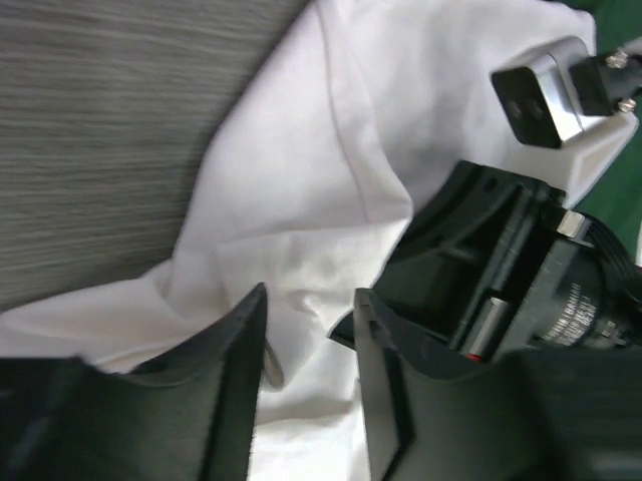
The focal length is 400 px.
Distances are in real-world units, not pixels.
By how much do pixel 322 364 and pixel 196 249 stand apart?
101 millimetres

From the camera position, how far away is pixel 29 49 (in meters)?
0.131

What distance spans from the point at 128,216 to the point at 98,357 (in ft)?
0.185

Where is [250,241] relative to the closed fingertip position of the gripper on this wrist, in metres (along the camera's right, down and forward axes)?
(-0.026, -0.019, 0.010)

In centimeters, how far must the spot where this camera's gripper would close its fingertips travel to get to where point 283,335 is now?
2.3

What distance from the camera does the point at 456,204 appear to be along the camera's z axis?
0.183 metres

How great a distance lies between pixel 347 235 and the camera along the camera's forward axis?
15.6 centimetres

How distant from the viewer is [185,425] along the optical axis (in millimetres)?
55

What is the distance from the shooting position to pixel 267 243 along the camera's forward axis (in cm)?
15.8

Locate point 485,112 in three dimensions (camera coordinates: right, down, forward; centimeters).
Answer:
(10.3, -8.2, 24.8)

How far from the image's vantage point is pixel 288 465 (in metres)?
0.230

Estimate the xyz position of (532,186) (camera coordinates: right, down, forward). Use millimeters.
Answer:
(85, -23, 158)

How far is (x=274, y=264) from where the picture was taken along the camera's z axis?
158 millimetres

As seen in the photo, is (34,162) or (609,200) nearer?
(34,162)

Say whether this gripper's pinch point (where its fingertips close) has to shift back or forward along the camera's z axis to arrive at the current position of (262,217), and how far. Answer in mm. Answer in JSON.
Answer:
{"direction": "forward", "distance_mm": 30}

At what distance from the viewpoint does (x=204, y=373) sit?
0.066m

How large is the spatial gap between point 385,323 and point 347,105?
121mm

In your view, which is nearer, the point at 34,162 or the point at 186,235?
the point at 34,162

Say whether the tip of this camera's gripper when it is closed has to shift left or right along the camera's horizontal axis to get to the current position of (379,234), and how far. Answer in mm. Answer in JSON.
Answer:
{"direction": "right", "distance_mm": 26}

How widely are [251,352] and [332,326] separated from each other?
0.069 m

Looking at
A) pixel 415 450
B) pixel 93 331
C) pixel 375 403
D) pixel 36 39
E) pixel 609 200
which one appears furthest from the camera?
pixel 609 200

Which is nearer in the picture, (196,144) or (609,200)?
(196,144)

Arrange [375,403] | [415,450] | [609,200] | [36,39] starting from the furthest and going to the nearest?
[609,200]
[36,39]
[375,403]
[415,450]

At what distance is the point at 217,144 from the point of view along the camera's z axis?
0.165 m

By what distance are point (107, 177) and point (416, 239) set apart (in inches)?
5.24

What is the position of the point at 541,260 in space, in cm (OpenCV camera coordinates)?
(8.8, 0.7, 15.8)

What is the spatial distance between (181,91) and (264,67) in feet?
0.120
